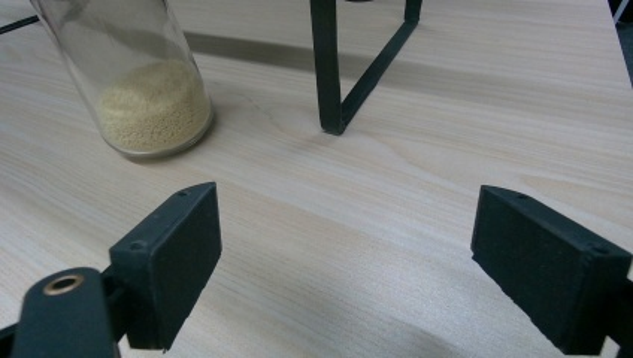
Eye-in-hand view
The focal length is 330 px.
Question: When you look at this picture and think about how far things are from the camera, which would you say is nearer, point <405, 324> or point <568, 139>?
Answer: point <405, 324>

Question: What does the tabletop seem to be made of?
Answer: The tabletop seems to be made of light wood or a wood-look laminate.

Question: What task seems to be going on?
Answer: Unclear; the open gripper is holding nothing

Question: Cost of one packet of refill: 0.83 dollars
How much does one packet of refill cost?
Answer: 0.83 dollars

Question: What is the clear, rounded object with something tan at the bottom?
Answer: A glass jar of grains

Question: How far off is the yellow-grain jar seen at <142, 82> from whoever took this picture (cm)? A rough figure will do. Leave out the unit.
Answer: 13

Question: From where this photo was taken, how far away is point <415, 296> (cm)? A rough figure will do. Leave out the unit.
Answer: 9

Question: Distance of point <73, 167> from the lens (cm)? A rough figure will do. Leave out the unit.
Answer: 15

